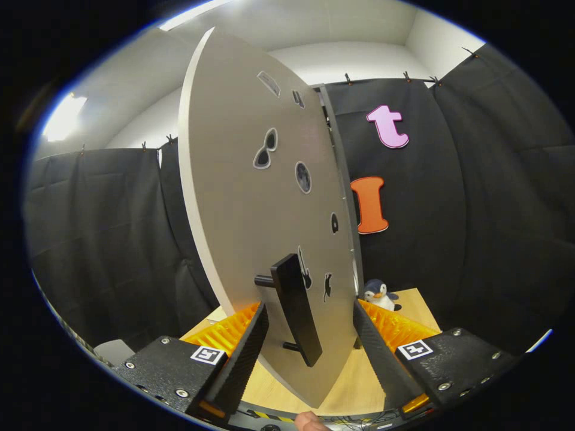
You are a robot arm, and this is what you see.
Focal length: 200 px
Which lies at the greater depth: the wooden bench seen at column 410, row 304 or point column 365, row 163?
point column 365, row 163
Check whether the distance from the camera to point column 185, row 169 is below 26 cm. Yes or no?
yes
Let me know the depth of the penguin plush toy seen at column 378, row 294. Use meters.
0.577 m
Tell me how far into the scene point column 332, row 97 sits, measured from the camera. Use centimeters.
80.9 cm
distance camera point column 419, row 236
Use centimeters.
77.7 cm
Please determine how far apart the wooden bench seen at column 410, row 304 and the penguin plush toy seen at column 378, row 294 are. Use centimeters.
25.3 cm
